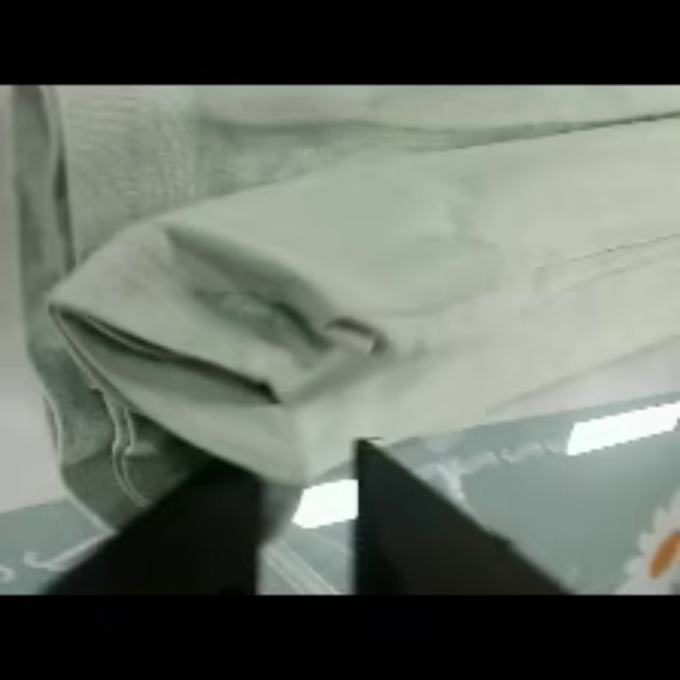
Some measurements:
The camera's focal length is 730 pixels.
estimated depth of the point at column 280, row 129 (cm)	19.5
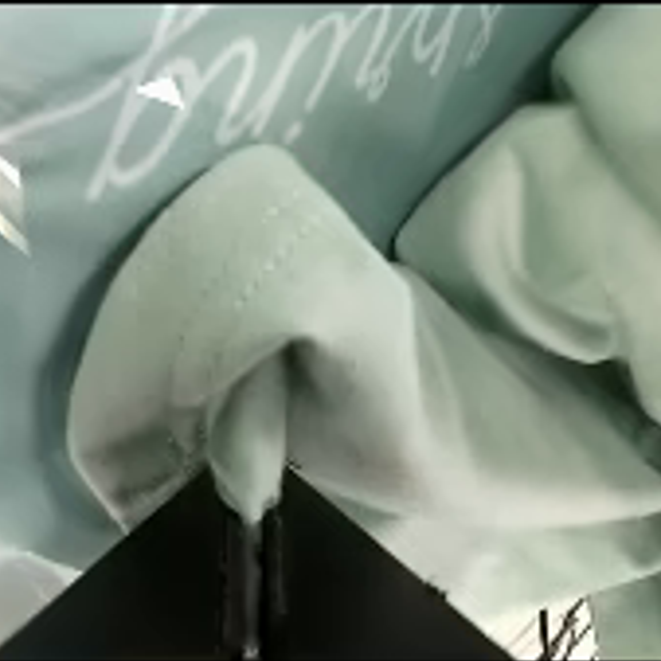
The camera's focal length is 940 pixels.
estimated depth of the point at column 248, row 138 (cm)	14.0
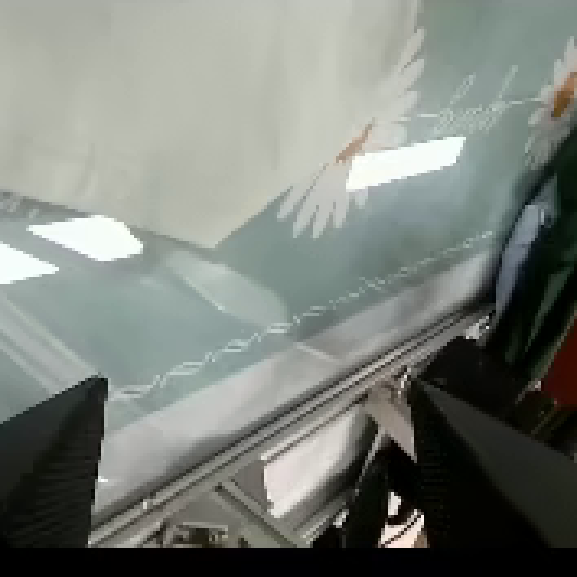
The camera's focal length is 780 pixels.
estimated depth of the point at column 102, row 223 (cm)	27.2
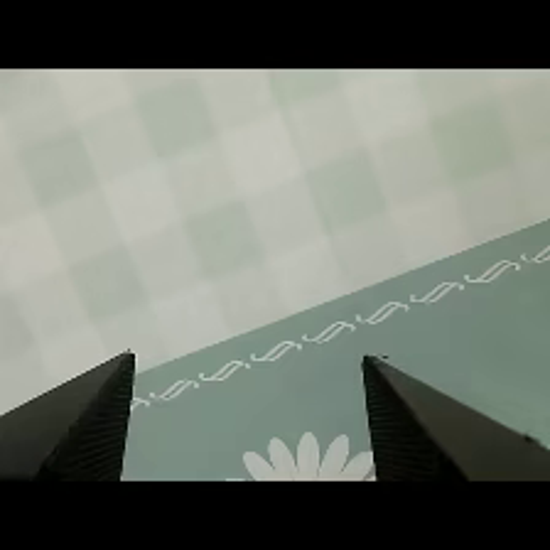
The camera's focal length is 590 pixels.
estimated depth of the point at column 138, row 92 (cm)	34.5
